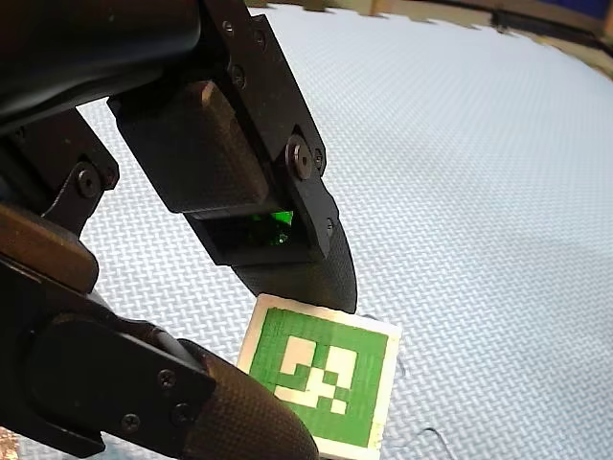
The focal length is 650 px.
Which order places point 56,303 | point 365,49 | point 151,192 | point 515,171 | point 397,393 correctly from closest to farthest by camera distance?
point 56,303 < point 397,393 < point 151,192 < point 515,171 < point 365,49

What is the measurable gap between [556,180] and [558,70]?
235 millimetres

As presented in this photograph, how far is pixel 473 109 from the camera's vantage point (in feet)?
1.376

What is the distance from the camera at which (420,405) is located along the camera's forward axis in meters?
0.231

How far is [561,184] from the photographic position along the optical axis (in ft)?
1.201

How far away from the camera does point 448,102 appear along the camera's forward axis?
42.2 centimetres

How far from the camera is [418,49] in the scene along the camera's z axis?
489 mm

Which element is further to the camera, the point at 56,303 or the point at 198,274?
the point at 198,274

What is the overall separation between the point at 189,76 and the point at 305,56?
0.354 m

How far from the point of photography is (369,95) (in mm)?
407

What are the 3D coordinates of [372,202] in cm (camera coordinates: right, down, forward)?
(5.0, -2.7, 31.8)

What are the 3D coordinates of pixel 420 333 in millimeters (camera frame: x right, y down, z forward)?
(61, 31, 257)

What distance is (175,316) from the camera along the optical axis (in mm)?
246

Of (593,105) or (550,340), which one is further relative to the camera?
(593,105)

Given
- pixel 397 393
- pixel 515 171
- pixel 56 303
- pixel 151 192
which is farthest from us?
pixel 515 171

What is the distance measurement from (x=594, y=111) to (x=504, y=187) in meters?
0.211

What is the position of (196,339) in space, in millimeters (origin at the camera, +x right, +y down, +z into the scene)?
(-27, 30, 239)

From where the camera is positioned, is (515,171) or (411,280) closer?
(411,280)

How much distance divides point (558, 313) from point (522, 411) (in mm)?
67

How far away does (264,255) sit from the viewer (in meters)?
0.143

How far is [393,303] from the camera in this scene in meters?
0.268

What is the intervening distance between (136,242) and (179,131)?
0.551 feet

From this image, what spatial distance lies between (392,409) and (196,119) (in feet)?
0.507
